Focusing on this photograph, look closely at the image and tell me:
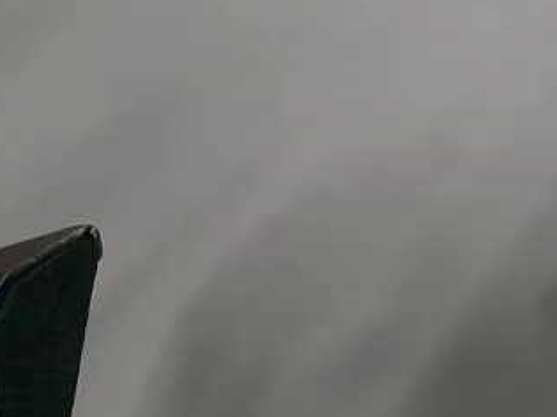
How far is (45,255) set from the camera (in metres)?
0.083

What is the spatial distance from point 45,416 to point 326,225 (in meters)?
0.080

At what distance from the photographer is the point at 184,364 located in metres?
0.133

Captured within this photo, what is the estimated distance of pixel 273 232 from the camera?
148 millimetres

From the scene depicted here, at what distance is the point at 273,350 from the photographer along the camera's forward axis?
0.433 feet

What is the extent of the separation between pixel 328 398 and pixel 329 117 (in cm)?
6.9

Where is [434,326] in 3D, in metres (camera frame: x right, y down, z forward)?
(0.028, 0.021, 0.127)

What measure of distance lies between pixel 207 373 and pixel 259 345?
11mm

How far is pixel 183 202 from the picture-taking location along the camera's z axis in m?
0.158

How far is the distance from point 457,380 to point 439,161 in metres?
0.050

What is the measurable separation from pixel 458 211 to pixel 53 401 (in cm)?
8.9

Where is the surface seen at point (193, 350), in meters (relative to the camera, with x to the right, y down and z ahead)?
(-0.016, 0.027, 0.135)

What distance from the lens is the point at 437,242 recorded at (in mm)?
137

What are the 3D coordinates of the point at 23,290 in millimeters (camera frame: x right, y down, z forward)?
(-27, 9, 74)

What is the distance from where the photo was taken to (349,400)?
0.404ft

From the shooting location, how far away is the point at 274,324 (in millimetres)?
135

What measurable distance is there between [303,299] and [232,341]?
1.6cm

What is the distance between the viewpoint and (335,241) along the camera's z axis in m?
0.143
